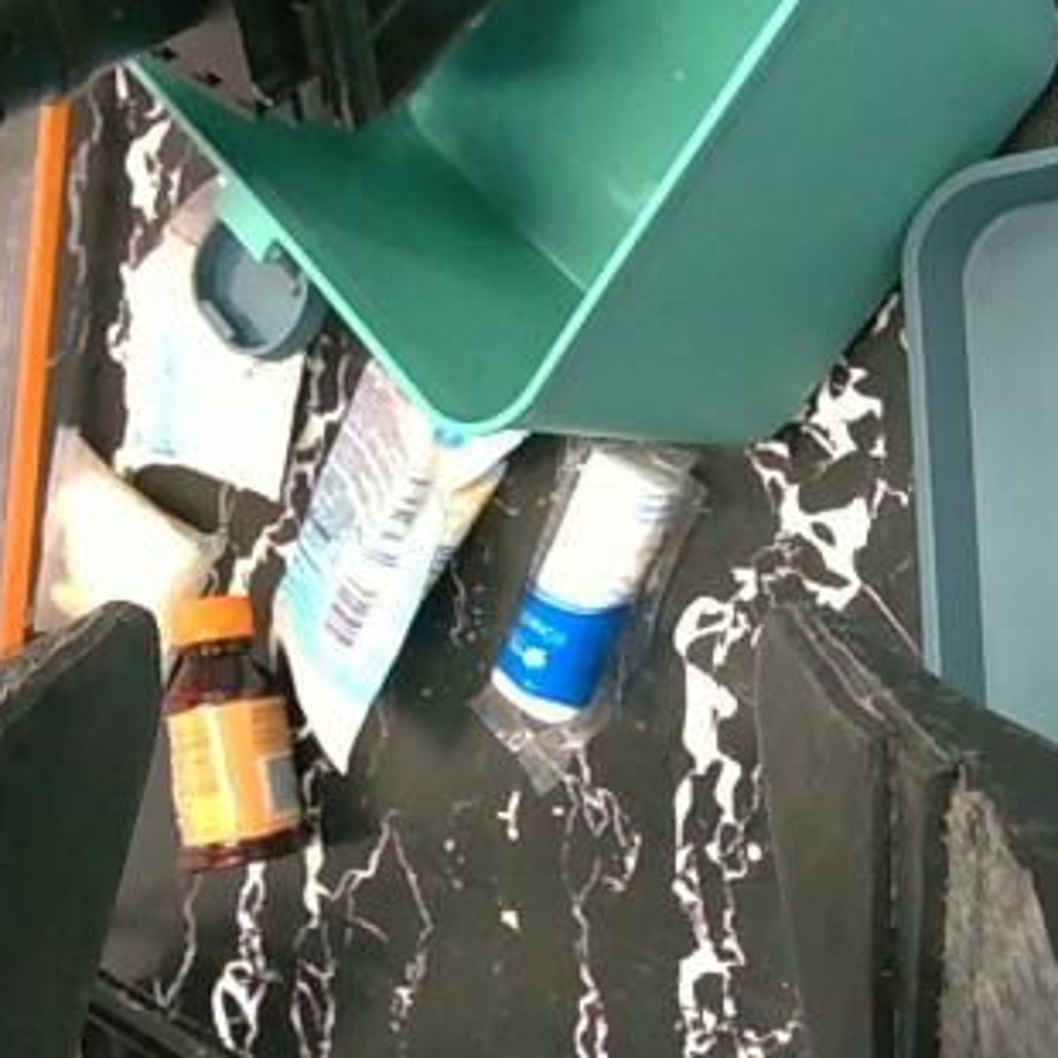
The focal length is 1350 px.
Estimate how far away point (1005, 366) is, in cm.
34.4
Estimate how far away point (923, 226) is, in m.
0.331
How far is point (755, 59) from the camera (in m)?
0.253
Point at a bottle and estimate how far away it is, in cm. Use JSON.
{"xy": [233, 773], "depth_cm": 48.2}
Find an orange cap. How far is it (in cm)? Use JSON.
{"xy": [209, 619], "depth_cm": 50.1}
